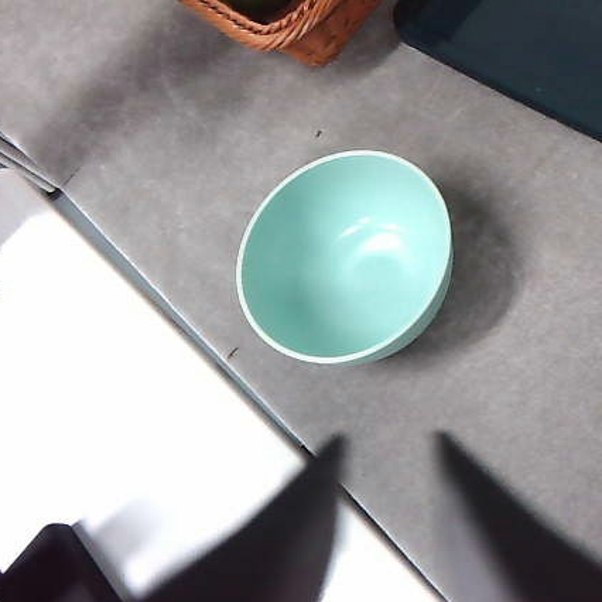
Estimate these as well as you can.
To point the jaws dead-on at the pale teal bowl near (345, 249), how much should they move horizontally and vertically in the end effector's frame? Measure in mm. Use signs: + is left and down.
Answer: (26, 39)
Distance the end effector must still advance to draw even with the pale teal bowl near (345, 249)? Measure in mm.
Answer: 270
